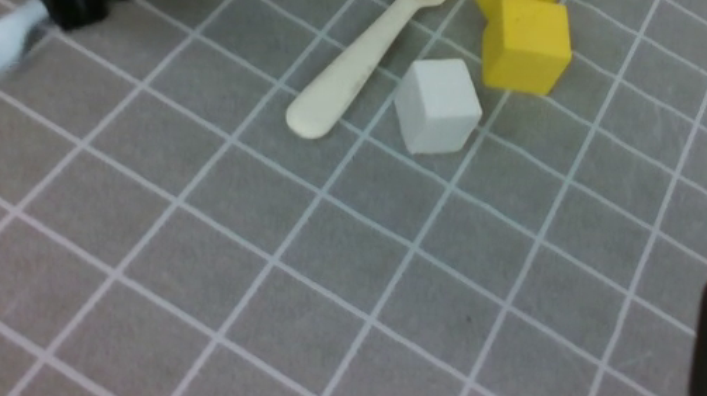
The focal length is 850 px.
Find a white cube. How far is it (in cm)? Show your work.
Pixel: (439, 108)
Endpoints: (435, 61), (441, 152)
Size in the image = √((441 - 435)² + (152 - 61)²) = 91 px
Actual size ≈ 4.4 cm
Depth = focal length × actual size / size in the image = 850 × 4.4 / 91 = 41.1 cm
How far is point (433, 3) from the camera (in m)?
0.45
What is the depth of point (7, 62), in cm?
37.3
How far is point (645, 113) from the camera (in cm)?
45.7
